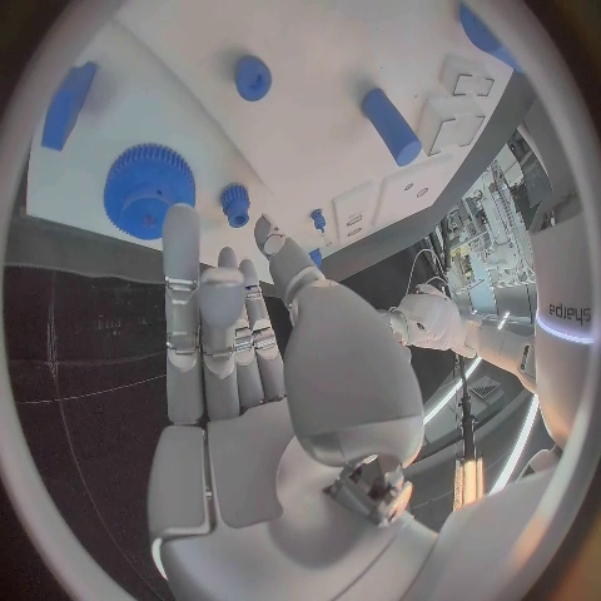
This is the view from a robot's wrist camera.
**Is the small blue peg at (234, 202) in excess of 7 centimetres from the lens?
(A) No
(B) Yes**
(B)

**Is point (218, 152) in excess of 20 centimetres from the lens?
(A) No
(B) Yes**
(A)

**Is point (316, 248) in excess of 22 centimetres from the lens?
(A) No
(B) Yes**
(B)

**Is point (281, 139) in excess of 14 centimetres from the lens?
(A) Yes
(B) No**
(B)

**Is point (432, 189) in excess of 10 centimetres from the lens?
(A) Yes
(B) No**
(A)

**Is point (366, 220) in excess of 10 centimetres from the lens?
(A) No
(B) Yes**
(B)

